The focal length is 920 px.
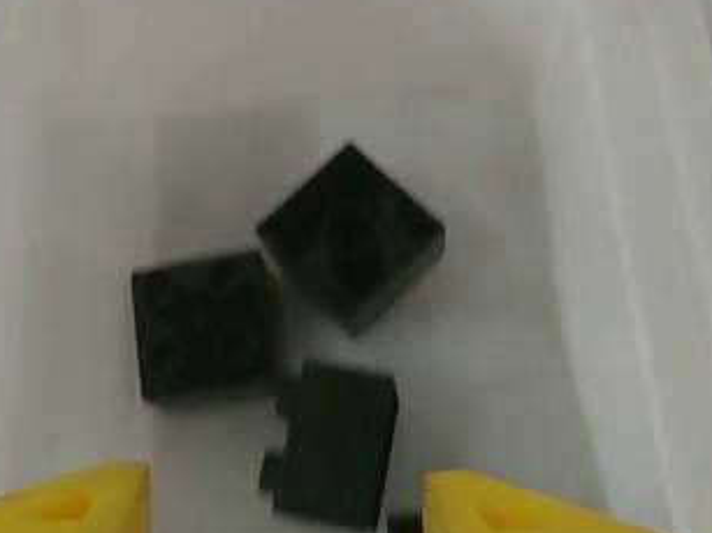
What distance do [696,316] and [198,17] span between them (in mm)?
119

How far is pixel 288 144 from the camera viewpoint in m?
0.239

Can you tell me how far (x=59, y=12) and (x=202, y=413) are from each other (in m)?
0.101

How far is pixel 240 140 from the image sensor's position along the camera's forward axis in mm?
242

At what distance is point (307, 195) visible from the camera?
0.690ft

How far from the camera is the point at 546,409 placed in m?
0.219

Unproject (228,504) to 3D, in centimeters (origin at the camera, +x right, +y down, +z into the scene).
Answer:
(-3.0, 5.5, 21.8)

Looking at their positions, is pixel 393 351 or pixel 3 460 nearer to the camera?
pixel 3 460

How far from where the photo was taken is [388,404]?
18.9 centimetres

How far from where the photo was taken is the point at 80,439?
0.182 metres

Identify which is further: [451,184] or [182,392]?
[451,184]

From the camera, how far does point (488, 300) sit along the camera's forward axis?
227 millimetres

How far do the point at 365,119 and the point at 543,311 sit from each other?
0.215ft

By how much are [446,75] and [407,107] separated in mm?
16

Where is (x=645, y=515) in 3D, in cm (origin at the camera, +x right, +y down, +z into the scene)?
(4.5, 3.8, 15.2)

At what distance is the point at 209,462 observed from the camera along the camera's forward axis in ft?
0.723

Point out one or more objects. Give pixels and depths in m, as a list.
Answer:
- containers (629,179): 0.153 m

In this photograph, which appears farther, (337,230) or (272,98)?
(272,98)
